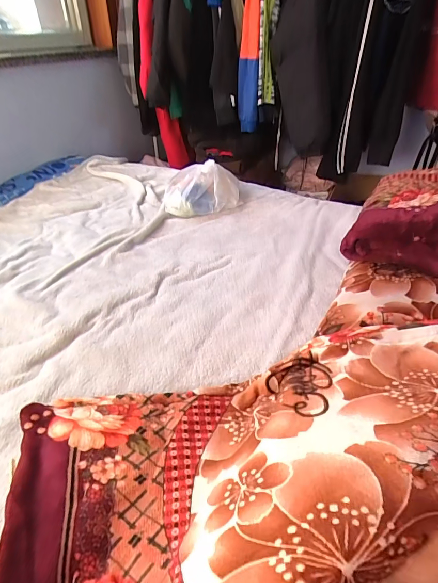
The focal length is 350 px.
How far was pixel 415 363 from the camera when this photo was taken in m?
0.460

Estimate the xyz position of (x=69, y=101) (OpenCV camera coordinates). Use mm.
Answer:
(-548, -699, 1283)

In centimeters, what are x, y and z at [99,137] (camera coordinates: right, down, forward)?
(-49.1, -63.3, 143.5)

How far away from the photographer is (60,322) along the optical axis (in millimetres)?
685

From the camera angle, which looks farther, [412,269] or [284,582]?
[412,269]

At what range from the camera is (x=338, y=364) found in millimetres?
481

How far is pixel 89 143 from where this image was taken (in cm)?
144.5

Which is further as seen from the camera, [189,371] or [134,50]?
[134,50]

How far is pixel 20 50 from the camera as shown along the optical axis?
1.122 meters

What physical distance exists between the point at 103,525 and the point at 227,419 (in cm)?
20.2

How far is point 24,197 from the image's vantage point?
1068 mm

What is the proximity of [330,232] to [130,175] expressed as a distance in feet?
2.208

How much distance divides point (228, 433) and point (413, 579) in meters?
0.256

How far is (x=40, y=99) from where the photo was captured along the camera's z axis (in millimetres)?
1221

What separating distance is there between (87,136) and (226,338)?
1.192m

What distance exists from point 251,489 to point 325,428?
10.4 centimetres

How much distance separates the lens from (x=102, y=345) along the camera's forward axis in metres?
0.650

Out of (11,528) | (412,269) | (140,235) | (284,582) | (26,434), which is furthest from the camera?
(140,235)

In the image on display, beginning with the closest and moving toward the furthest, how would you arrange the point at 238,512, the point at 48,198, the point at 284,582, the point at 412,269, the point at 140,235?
the point at 284,582 < the point at 238,512 < the point at 412,269 < the point at 140,235 < the point at 48,198

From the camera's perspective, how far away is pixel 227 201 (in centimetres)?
101.7

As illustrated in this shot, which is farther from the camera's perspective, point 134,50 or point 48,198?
point 134,50

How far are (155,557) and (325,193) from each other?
162.7cm

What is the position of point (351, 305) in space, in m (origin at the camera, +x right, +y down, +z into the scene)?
(0.231, 0.025, 0.610)
